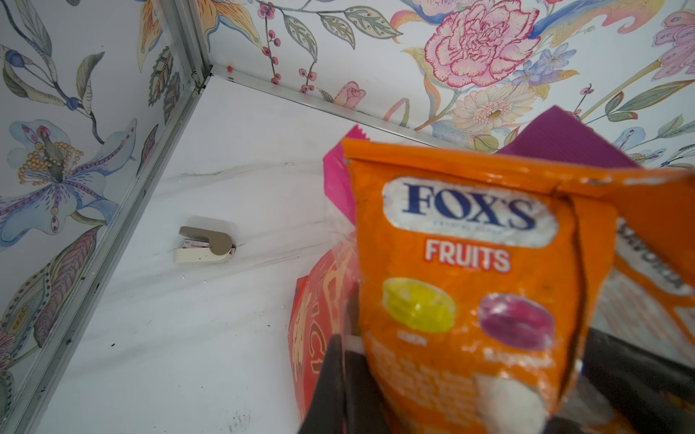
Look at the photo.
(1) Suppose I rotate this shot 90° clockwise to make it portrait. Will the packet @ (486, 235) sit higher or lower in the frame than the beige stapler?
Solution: lower
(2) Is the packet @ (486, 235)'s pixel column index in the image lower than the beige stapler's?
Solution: no
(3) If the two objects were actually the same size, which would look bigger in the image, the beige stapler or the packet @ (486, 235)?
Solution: the packet
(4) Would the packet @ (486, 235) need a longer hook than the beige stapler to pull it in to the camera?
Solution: no
